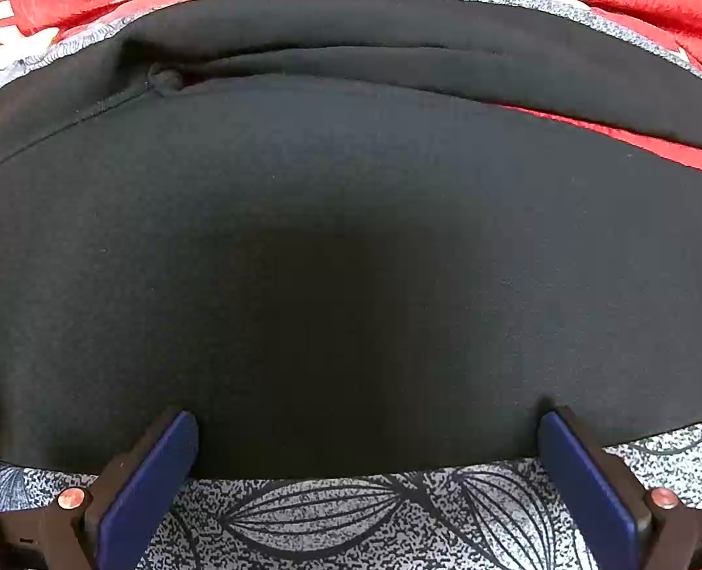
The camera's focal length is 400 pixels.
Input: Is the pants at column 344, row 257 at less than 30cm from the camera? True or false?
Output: true
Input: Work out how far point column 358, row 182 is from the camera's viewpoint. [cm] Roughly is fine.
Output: 13cm
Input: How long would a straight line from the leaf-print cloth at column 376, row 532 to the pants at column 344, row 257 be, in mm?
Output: 80mm
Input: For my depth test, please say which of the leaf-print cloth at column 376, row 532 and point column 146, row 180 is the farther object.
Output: point column 146, row 180
